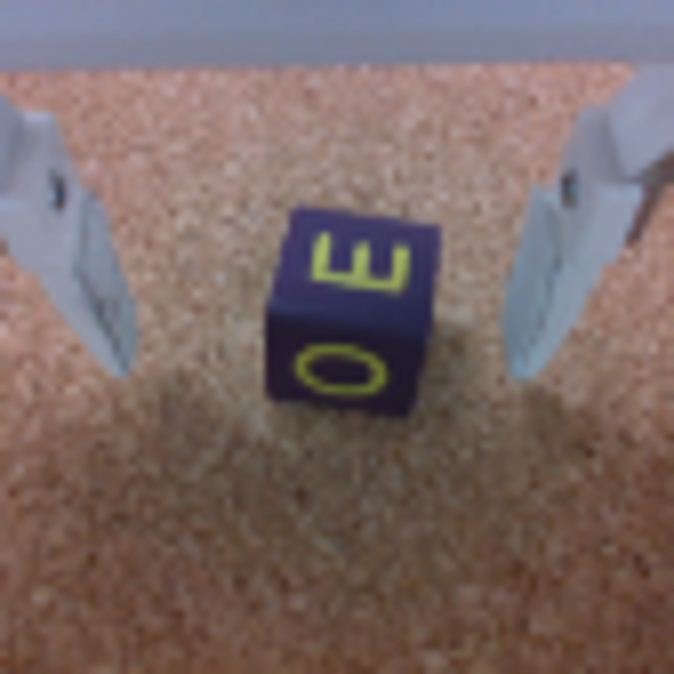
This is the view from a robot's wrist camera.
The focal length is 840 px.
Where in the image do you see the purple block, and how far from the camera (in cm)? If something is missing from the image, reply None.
<357, 308>, 17.6 cm
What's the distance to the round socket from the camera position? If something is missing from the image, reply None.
None
